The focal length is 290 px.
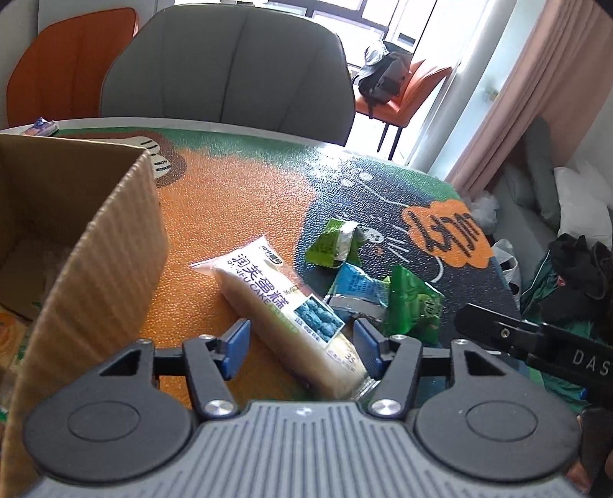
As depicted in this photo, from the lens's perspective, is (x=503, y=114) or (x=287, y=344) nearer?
(x=287, y=344)

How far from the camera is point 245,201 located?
0.853 feet

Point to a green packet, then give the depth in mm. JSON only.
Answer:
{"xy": [333, 243], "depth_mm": 223}

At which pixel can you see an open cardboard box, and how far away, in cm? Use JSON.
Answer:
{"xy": [96, 245], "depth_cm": 8.7}

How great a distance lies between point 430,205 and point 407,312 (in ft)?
0.69

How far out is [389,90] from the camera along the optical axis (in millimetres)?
1468

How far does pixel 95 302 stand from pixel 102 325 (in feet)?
0.04

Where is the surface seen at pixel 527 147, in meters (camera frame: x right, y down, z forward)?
(1.435, -0.710, 1.313)

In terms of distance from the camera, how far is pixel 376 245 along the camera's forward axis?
10.61 inches

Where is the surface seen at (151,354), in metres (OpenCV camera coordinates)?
(-0.050, 0.032, 0.081)

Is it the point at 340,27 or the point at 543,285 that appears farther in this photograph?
the point at 340,27

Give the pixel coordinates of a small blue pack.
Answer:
(40, 126)

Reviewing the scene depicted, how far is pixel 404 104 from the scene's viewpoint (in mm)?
1486

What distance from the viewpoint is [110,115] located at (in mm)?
378

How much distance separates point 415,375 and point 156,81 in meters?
0.57

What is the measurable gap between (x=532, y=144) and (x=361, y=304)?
1.95 meters

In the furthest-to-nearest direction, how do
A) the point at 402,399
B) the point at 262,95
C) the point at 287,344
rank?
the point at 262,95 → the point at 287,344 → the point at 402,399

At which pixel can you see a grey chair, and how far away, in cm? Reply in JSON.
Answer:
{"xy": [230, 73], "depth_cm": 45.3}

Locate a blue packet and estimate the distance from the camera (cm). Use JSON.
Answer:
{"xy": [354, 285], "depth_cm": 19.8}

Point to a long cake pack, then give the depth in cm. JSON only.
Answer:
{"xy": [284, 307], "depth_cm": 16.9}

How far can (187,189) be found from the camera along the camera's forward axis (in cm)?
25.1

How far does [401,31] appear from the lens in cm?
207.5

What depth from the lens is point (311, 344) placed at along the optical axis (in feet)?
0.52
